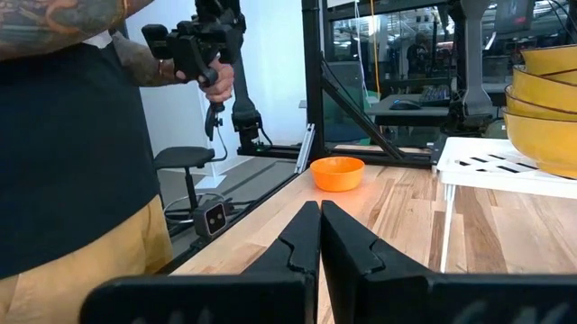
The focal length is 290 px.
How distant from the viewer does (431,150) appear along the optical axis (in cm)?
77.1

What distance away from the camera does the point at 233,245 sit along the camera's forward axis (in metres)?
0.457

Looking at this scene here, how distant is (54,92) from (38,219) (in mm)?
155

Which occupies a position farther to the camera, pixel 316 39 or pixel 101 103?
pixel 316 39

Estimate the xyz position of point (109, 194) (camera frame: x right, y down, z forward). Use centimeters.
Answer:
(-26.8, 4.6, 42.0)

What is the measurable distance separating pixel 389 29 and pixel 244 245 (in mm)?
3421

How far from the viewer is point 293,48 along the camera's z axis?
3.053 metres

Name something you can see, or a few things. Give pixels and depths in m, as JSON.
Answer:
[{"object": "person", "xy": [81, 143], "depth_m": 0.378}]

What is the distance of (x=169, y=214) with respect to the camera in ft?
7.494

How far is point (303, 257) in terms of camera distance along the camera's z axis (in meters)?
0.063

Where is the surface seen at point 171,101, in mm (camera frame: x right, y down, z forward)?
(-1142, -575, 2715)

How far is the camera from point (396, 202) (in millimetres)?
551

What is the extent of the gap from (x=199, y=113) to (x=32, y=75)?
95.14 inches

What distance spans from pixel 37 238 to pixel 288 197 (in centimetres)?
39.9

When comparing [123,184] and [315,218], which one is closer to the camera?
[315,218]

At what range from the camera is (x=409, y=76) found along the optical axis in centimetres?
330.1

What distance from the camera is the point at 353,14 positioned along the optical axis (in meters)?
3.329

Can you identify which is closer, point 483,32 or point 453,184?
point 453,184
